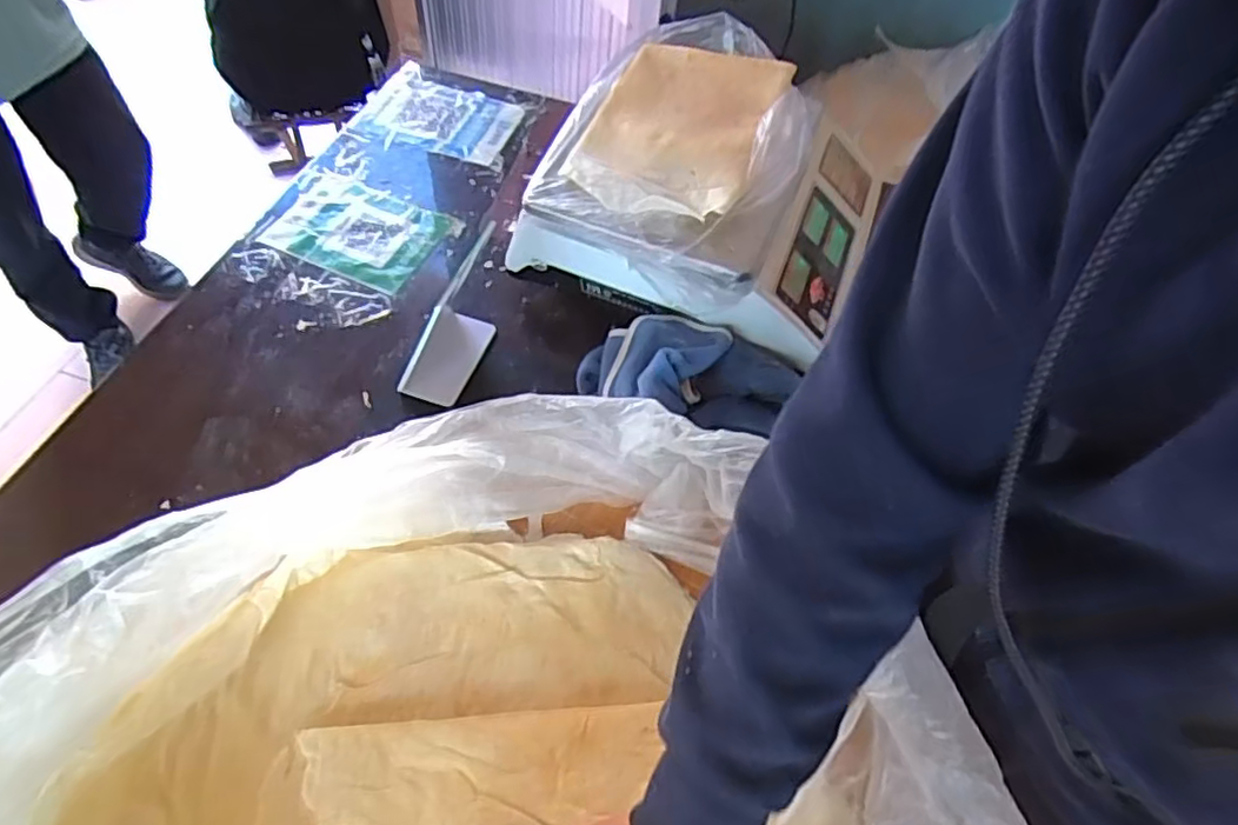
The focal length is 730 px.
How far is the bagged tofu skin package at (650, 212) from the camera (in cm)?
74.4
